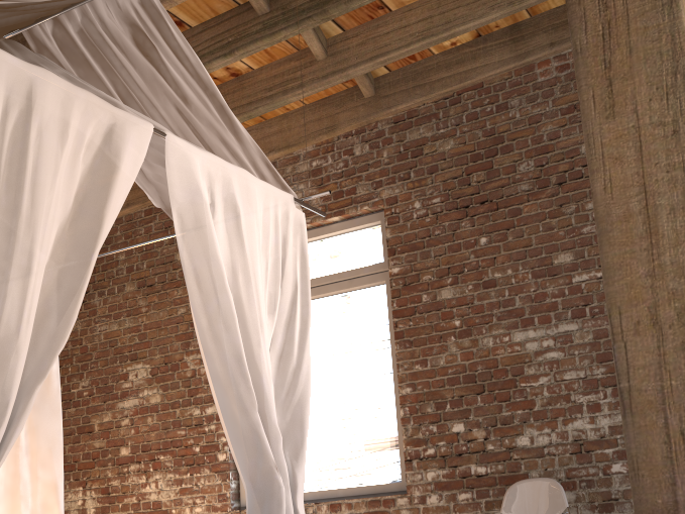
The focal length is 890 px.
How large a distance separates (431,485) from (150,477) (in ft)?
7.04

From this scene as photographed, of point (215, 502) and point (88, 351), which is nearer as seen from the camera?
point (215, 502)

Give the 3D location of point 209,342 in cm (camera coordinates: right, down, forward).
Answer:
(-47, 31, 318)

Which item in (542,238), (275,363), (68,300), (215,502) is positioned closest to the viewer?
(68,300)

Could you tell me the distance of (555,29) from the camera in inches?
208

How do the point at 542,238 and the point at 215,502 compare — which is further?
the point at 215,502

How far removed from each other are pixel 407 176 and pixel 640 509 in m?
3.79

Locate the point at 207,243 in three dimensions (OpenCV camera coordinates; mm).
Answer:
(-473, -43, 3159)

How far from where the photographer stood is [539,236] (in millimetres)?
5094

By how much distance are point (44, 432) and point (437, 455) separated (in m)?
2.16

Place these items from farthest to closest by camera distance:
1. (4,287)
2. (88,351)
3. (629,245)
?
(88,351), (4,287), (629,245)

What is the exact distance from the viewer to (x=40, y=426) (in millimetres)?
4376

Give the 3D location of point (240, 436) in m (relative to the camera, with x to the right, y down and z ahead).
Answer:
(-0.37, 0.66, 3.24)

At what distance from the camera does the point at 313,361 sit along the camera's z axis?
19.0 ft

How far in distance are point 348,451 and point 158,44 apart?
9.84 ft

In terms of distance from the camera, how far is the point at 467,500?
496cm

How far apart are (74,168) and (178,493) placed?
3.79 metres

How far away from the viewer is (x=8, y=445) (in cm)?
228

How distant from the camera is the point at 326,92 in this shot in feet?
19.6

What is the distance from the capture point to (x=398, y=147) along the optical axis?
571 cm

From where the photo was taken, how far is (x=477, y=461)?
4.98 meters

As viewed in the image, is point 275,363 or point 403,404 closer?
point 275,363

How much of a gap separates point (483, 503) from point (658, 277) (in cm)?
309
